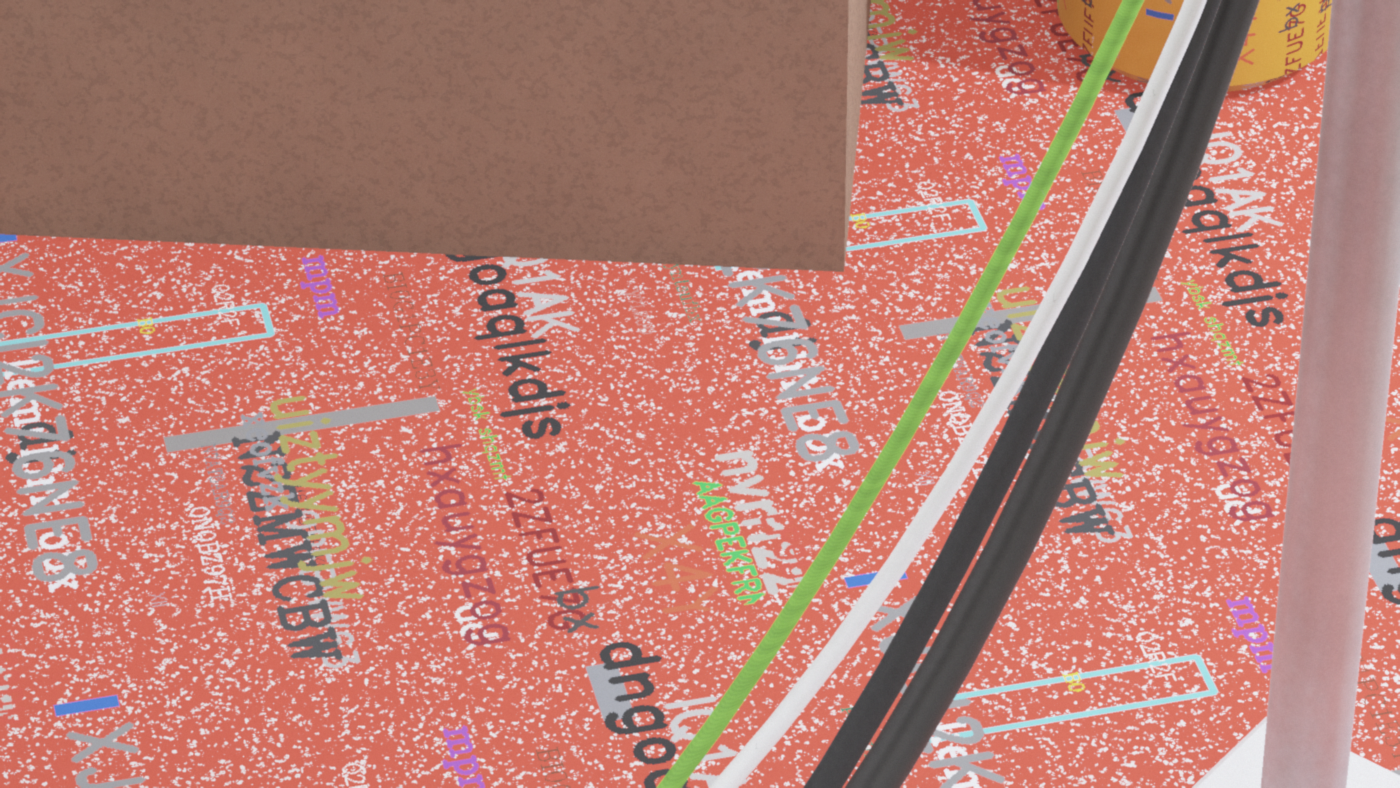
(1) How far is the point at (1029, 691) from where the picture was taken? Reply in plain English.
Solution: 108.8 centimeters.
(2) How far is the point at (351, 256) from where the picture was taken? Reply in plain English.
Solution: 122.4 centimeters.
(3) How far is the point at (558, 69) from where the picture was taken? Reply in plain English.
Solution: 118.6 centimeters.
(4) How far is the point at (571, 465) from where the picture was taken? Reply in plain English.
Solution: 115.5 centimeters.
